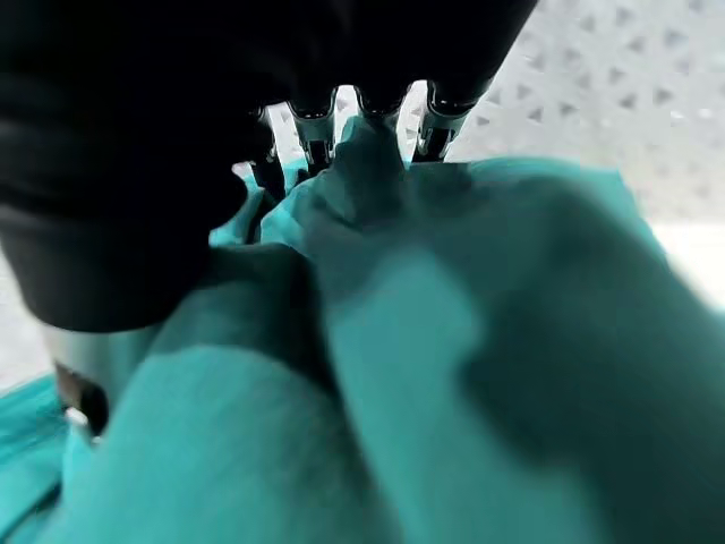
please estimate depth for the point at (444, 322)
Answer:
around 6.4 cm
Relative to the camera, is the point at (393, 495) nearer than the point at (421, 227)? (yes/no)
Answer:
yes
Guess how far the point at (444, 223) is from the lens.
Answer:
around 7.9 cm
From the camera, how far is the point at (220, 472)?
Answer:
around 5.0 cm
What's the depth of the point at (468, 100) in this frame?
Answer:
around 8.5 cm
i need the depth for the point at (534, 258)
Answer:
around 6.8 cm
